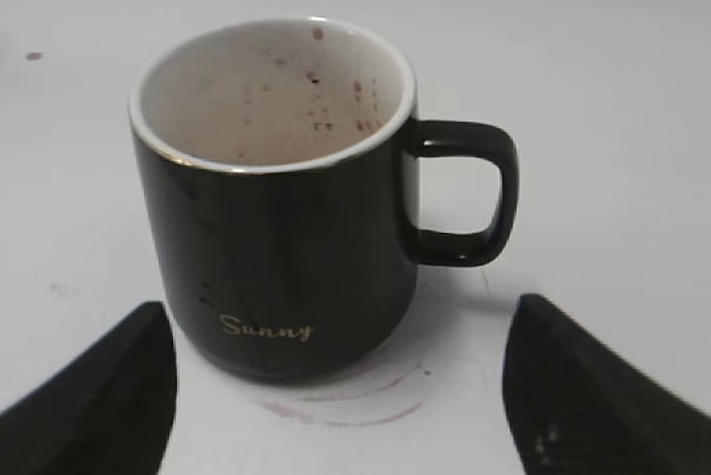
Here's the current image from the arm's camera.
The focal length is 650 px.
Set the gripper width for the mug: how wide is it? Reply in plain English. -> About 9.5 centimetres, judging by the image.
